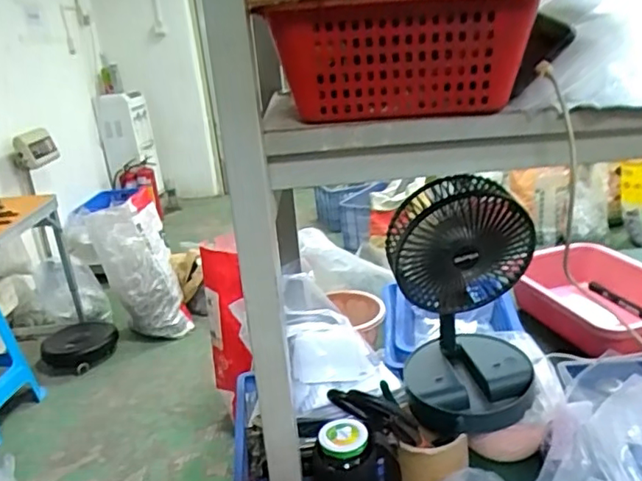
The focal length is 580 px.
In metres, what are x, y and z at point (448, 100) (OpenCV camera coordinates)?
(0.103, -0.113, 0.470)

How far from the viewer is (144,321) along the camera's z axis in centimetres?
234.3

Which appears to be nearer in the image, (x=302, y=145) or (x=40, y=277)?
(x=302, y=145)

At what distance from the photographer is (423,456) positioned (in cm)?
65.9

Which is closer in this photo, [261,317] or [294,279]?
[261,317]

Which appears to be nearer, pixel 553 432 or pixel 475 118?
pixel 475 118

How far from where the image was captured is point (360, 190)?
9.682 feet

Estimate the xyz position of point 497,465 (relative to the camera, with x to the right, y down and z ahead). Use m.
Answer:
(0.227, 0.290, 0.748)

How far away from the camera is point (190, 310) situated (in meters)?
2.537

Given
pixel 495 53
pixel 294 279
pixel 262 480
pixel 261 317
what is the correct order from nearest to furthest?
pixel 495 53, pixel 261 317, pixel 262 480, pixel 294 279

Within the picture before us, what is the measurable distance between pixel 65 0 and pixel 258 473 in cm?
197.4

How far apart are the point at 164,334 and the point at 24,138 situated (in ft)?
3.437

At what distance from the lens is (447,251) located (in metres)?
0.657

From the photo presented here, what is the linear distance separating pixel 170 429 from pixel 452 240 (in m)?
1.546

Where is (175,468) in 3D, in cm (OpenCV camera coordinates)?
(-44.4, 69.6, 177.4)

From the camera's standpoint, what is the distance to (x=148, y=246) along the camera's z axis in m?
2.325

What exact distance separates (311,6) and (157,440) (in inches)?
69.53

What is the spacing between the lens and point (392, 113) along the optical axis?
18.88 inches

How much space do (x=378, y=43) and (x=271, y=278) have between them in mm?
207

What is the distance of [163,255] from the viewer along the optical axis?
2.408m

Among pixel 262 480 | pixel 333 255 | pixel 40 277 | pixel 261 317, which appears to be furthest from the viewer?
pixel 40 277

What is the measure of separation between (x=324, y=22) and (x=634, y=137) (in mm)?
270

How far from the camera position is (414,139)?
473 mm
